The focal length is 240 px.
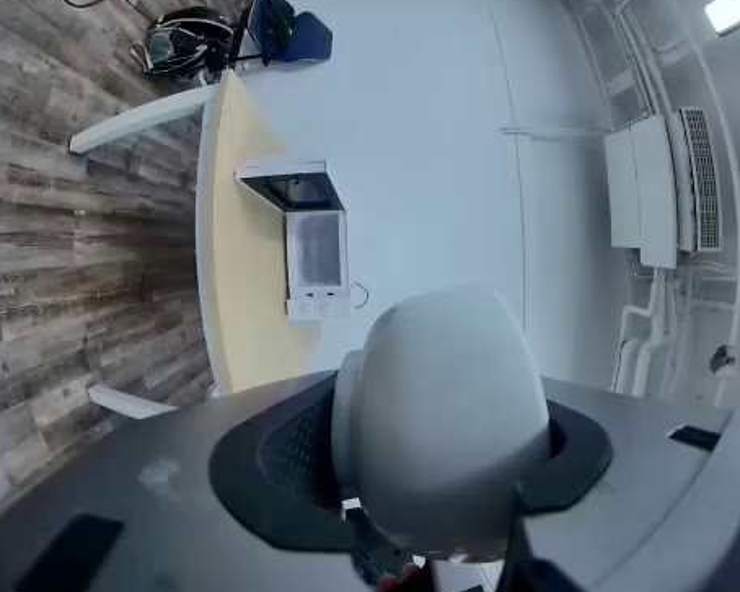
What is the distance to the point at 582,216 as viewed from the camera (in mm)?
1349

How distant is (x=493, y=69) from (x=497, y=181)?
2.852 ft

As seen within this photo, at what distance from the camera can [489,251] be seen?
1.419 meters

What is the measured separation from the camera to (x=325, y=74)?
1.179m

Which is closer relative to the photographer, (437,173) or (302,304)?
(302,304)

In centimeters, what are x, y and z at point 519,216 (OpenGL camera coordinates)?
(97.3, 49.9, -136.2)

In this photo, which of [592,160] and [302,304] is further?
[592,160]

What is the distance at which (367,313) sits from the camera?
1.514m

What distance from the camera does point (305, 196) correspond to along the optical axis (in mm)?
690

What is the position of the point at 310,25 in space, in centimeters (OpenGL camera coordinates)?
(-46.5, 168.2, -99.6)

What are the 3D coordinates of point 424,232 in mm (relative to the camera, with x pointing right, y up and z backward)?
(323, 375, -1398)

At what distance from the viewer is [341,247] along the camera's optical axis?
2.868 ft

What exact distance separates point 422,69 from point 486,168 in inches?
31.71

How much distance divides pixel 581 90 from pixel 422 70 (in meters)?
1.386

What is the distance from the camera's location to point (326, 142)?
1.288 m

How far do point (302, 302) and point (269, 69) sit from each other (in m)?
1.570

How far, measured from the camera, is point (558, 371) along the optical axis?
5.313 feet

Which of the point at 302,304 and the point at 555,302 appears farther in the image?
the point at 555,302

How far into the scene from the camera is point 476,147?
1267 mm

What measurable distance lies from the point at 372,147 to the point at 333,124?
28.6 cm

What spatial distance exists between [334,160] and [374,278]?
2.435ft
